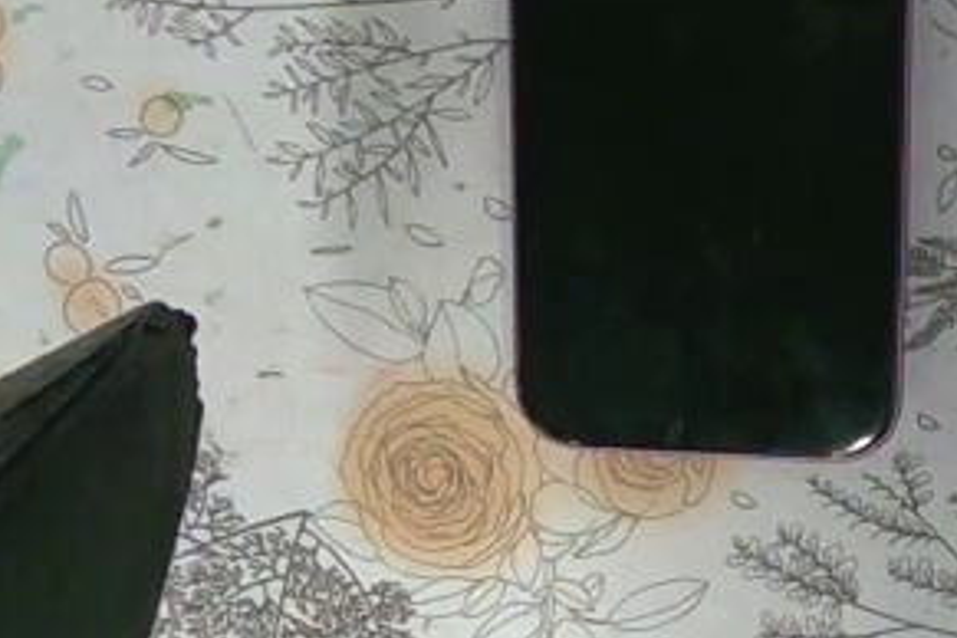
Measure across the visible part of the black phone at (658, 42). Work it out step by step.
Real size ≈ 6.9 cm
Opposite edges: (514, 42), (906, 42)
Size in pixels = 906 - 514 = 392 px
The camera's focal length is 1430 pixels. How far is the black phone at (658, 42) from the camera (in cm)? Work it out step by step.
Distance = focal length * real size / size in pixels = 1430 * 6.9 / 392 = 25.2 cm
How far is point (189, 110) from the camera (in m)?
0.277
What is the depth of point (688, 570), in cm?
27.4
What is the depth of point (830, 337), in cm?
25.5
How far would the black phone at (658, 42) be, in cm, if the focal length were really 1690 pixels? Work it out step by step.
Distance = focal length * real size / size in pixels = 1690 * 6.9 / 392 = 29.7 cm
